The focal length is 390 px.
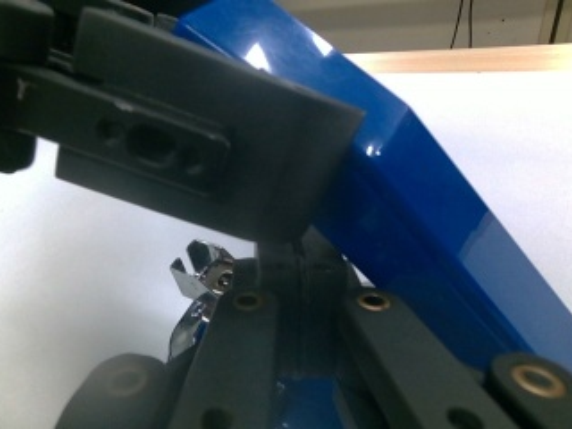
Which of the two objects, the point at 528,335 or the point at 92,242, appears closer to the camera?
the point at 528,335

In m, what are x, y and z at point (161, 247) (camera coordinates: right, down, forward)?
(-0.064, 0.017, 0.195)

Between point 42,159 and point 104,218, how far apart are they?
139mm

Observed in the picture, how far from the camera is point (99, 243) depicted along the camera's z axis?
20.7 centimetres

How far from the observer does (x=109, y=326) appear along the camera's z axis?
162 millimetres

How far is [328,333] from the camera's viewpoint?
7.8cm

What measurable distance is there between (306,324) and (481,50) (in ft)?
1.177

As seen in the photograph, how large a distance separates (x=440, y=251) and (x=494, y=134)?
0.174m

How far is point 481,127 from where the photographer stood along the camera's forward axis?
219 mm

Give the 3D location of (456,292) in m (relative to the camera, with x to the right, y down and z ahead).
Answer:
(0.029, 0.013, 0.070)

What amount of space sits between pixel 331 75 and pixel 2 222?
26.4 cm

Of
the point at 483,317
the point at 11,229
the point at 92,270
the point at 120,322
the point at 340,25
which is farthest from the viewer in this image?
the point at 340,25

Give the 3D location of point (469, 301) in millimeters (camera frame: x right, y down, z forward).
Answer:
(32, 15, 70)

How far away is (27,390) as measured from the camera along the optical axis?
14.4cm

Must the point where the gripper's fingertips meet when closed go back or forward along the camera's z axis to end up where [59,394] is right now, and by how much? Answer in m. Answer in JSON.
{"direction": "forward", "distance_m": 0.028}

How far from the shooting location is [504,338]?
7.2 cm

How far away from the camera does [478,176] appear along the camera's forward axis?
189 millimetres

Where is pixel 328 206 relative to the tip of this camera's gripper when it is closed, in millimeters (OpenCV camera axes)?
(9, -8, -35)

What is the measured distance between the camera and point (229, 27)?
7.3 centimetres

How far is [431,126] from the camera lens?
0.754 ft

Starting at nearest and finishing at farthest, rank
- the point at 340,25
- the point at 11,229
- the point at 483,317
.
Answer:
1. the point at 483,317
2. the point at 11,229
3. the point at 340,25

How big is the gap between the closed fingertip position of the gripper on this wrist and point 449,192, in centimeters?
5.1

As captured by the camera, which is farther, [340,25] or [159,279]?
[340,25]

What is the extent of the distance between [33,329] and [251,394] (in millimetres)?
167

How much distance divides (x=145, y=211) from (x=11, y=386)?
108mm

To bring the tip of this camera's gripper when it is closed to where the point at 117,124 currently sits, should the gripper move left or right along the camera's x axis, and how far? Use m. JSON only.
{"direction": "left", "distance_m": 0.021}
